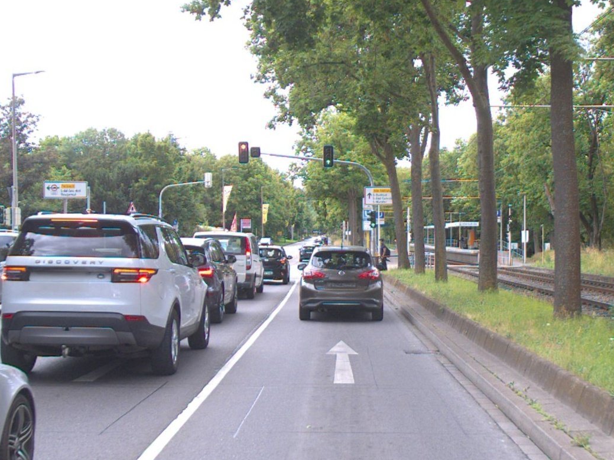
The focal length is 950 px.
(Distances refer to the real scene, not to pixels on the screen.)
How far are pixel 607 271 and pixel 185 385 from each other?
36.4 meters

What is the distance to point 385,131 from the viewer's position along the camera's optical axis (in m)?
38.2

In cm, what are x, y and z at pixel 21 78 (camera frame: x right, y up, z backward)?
(-1717, 874, -5891)

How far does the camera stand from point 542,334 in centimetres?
1167

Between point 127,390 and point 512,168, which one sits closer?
point 127,390

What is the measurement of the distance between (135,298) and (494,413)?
13.7ft

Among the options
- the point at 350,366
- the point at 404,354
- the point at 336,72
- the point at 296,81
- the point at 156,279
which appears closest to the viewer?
the point at 156,279

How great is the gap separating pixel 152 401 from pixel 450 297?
11.5 metres

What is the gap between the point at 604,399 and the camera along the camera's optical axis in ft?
24.5

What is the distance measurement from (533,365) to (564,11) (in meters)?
4.99

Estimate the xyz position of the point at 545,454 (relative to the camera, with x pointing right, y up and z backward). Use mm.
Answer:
(1770, -1592, -6973)

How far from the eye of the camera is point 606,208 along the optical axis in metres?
60.7

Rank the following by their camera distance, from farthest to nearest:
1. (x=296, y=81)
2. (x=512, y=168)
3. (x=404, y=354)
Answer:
(x=512, y=168) → (x=296, y=81) → (x=404, y=354)

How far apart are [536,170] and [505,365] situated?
55.0 meters

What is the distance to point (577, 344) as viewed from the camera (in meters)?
9.98

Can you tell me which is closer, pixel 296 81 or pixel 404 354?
pixel 404 354

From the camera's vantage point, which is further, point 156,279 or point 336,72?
point 336,72

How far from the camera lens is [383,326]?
18499 mm

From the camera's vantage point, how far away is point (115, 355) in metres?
11.3

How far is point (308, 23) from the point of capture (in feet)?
56.6

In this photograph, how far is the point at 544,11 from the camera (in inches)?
494

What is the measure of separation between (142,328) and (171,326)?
1.58 ft

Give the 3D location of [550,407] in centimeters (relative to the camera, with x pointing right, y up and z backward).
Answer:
(210, -146, -810)
